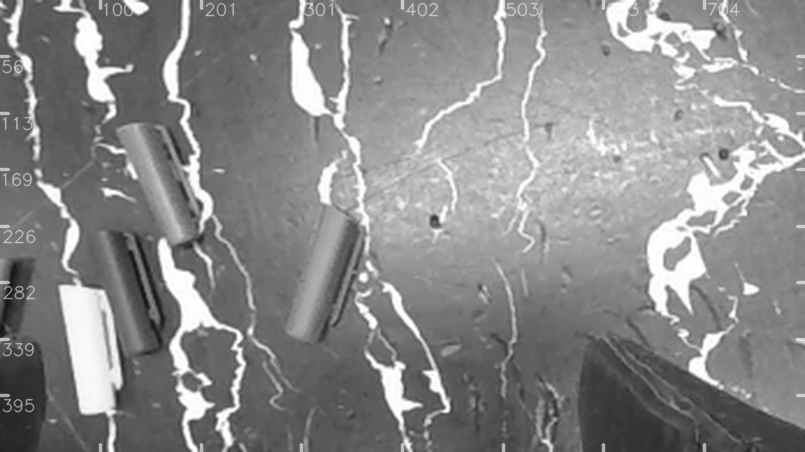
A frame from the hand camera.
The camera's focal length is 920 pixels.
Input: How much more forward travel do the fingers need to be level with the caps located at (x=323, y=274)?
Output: 88 millimeters
